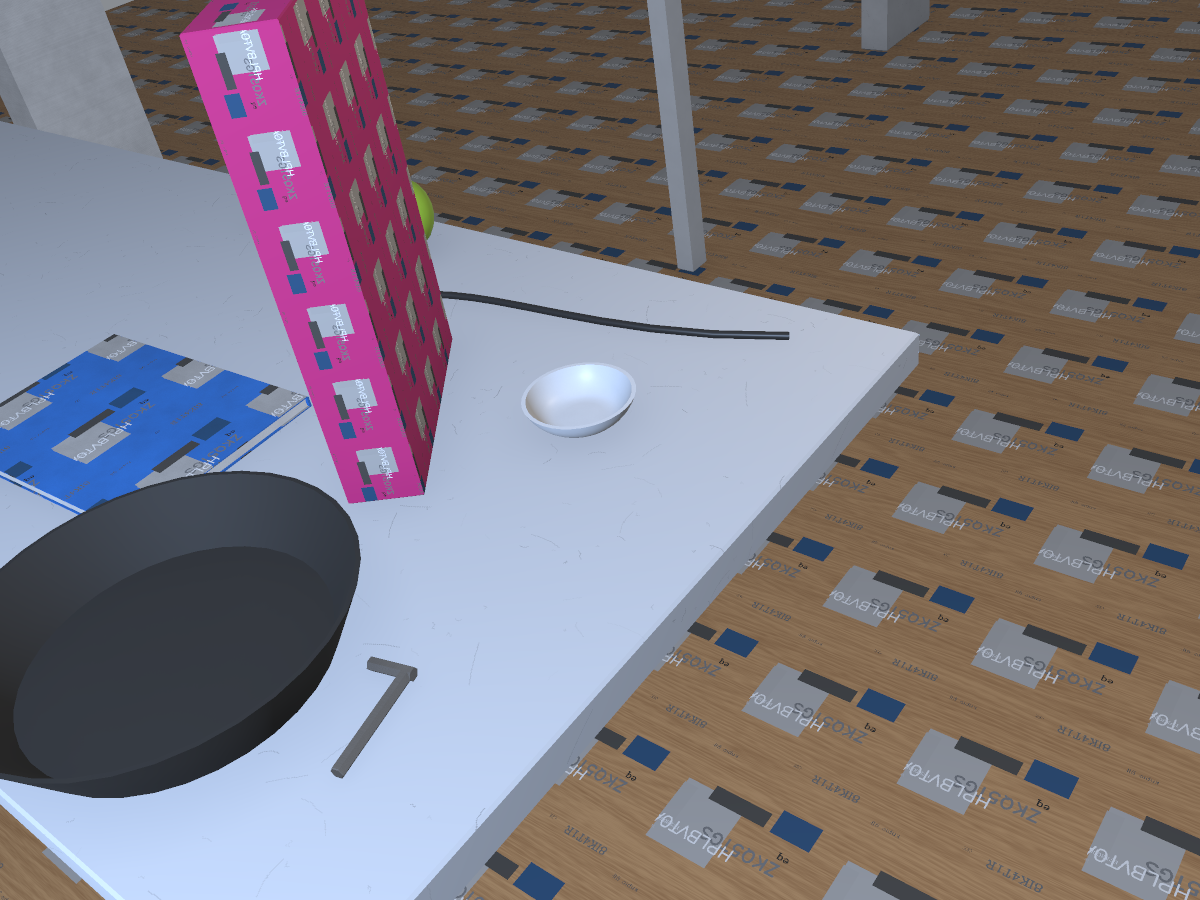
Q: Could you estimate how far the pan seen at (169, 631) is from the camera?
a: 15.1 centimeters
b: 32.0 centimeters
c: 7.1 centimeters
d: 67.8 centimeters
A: d
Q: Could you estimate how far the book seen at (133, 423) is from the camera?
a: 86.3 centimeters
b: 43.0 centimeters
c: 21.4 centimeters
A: a
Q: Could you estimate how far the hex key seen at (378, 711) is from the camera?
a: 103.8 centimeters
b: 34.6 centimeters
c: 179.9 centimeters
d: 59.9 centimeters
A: d
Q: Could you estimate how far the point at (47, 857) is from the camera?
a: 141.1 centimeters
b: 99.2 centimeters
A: a
